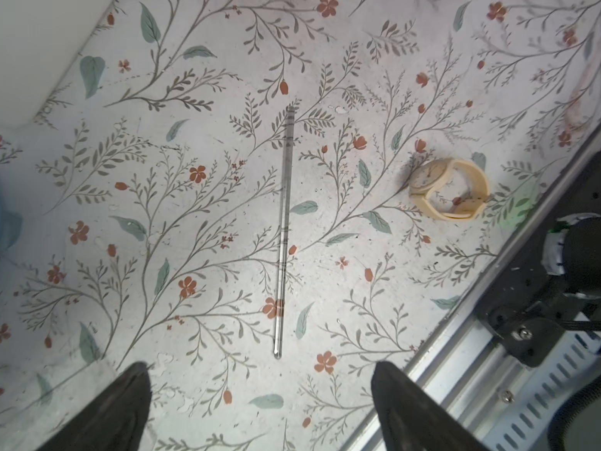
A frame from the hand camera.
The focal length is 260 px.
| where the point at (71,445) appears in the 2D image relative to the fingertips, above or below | Below. |
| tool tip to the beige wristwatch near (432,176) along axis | 0.141 meters. |
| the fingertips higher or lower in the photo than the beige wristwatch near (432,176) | Lower. |
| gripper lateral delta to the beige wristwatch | Right 0.138 meters. |
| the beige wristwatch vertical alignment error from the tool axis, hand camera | Up 0.030 meters. |
